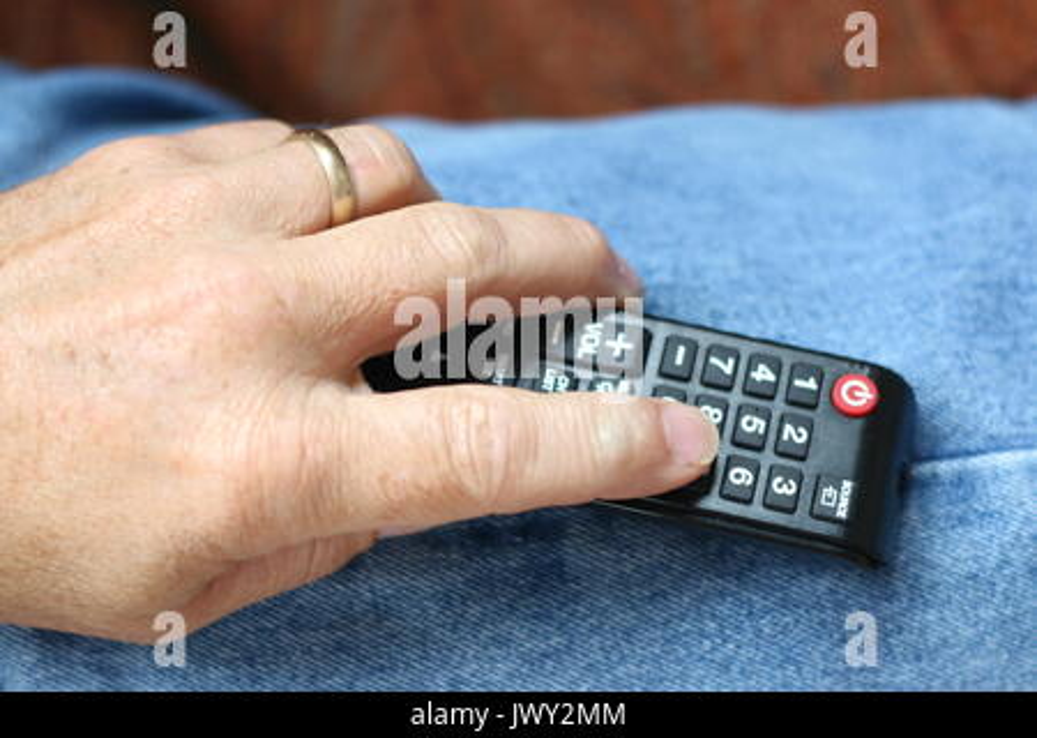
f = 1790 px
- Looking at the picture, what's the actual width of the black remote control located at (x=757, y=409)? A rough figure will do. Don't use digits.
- Four centimetres.
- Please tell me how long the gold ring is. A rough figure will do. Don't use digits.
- Two centimetres.
